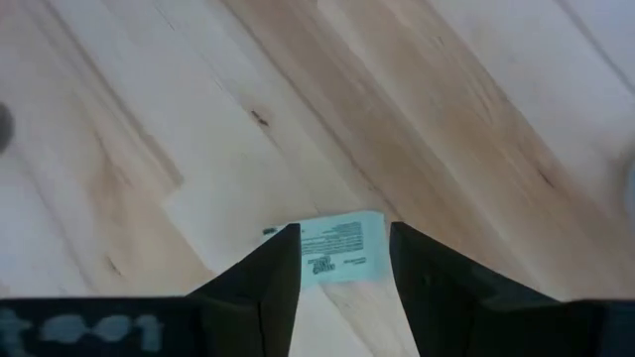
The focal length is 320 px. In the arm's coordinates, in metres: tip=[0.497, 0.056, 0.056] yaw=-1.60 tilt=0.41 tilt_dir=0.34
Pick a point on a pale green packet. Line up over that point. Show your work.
Pale green packet: pixel (344, 243)
Spot straight below the gripper: (357, 222)
Offset right in the picture ≈ -0.007 m
Offset up in the picture ≈ -0.010 m
Picture right, in the arm's axes = (cos(yaw), sin(yaw)) = (cos(-1.60), sin(-1.60)) = (-0.029, -1.000)
Picture up, in the arm's axes = (-sin(yaw), cos(yaw)) = (1.000, -0.029)
Move = offset right * picture right + offset up * picture up = -0.007 * (-0.029, -1.000) + (-0.010) * (1.000, -0.029) = (-0.010, 0.007) m
Target = tip + move = (0.497, 0.056) + (-0.010, 0.007) = (0.487, 0.063) m
Length of the move = sqrt((-0.010)^2 + 0.007^2) = 0.012 m
Lined up before moving (within 0.02 m)? 0.012 < 0.02, so yes
